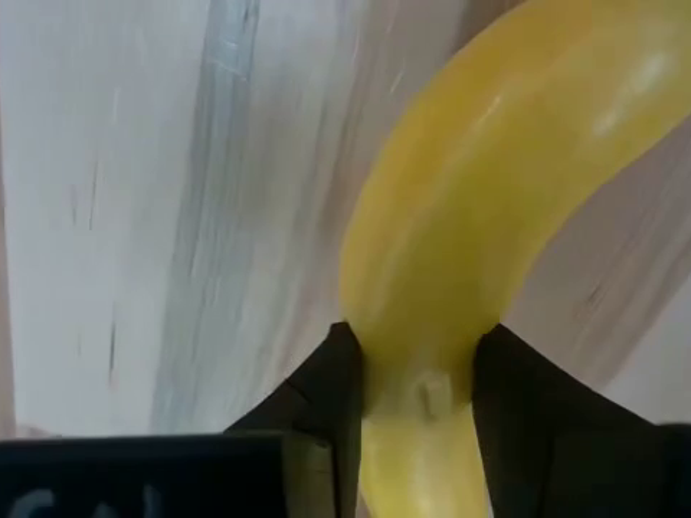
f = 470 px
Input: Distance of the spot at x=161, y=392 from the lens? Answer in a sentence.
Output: The distance from the camera to the spot at x=161, y=392 is 15 cm.
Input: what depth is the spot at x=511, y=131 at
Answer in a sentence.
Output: The picture puts the spot at x=511, y=131 at a depth of 8 cm.
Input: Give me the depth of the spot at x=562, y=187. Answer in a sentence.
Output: The picture puts the spot at x=562, y=187 at a depth of 9 cm.
